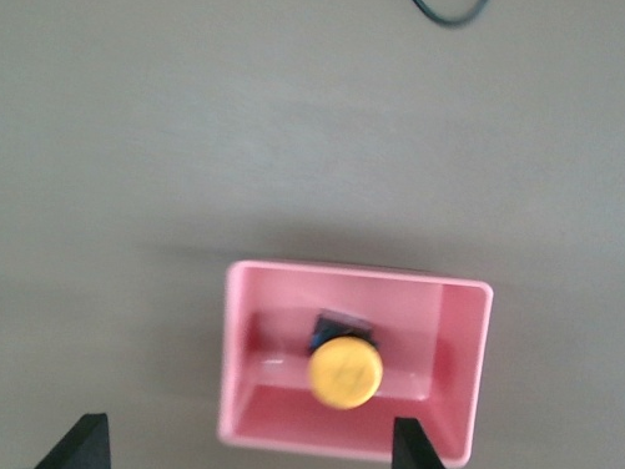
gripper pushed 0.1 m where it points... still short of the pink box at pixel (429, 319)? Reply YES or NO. YES
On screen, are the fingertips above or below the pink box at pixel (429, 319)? below
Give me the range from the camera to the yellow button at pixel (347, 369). 0.260 m
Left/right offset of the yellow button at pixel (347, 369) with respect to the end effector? 0.044 m right
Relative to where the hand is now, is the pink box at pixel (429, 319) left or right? right
